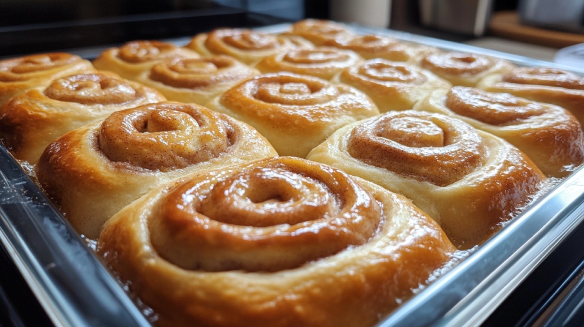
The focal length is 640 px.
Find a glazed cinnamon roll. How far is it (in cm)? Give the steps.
Pixel: (137, 158)
Opposite edges: (42, 185), (246, 125)
Apparent span = √((246 − 42)² + (185 − 125)²) = 213 px
Actual span ≈ 8.0 cm
Distance from the camera = focal length × actual span ÷ apparent span = 640 × 8.0 ÷ 213 = 24.0 cm
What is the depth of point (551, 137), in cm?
27.6
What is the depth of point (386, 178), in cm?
24.1
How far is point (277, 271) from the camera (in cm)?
18.6
